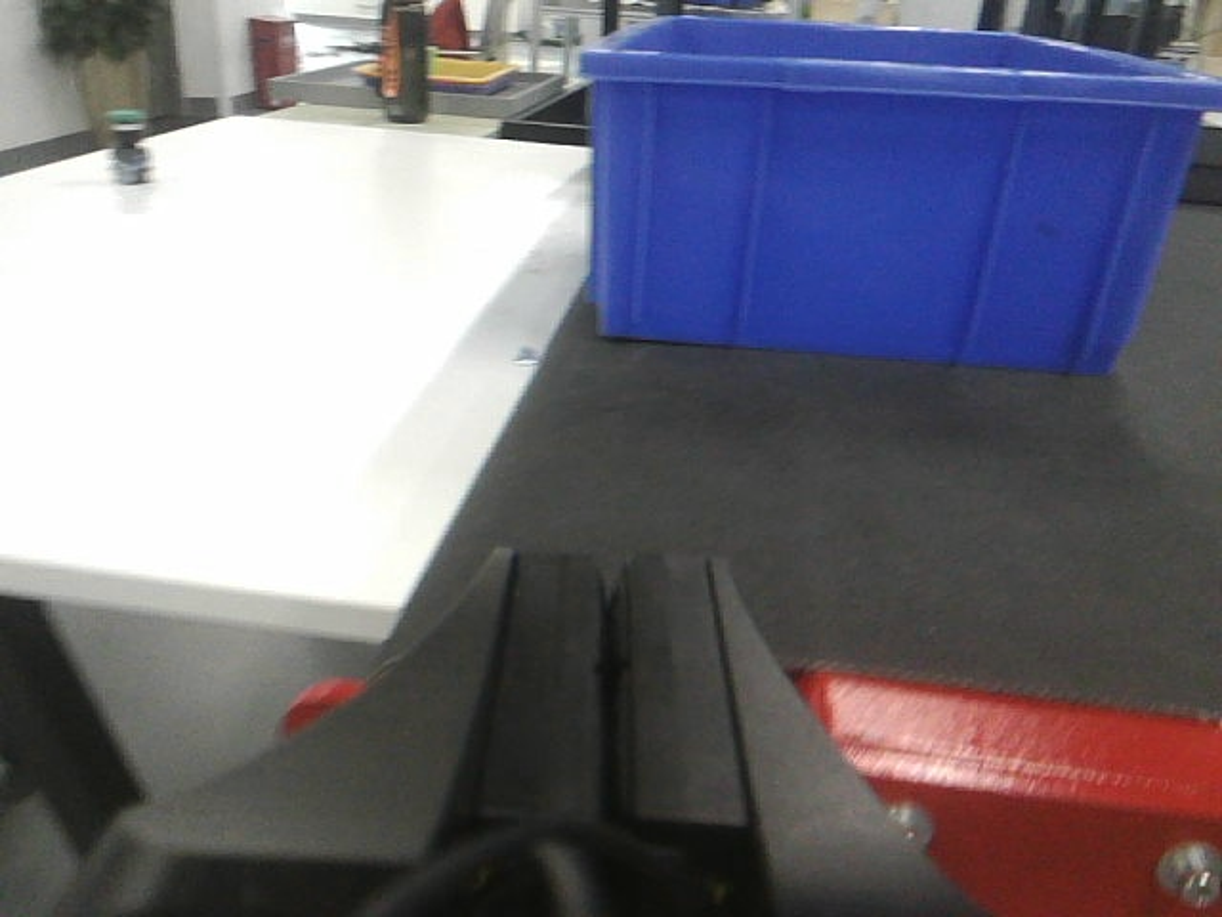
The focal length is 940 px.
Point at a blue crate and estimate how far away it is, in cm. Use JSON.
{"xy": [879, 191], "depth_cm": 52.9}
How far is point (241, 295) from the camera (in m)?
0.75
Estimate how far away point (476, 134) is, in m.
1.48
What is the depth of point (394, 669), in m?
0.09
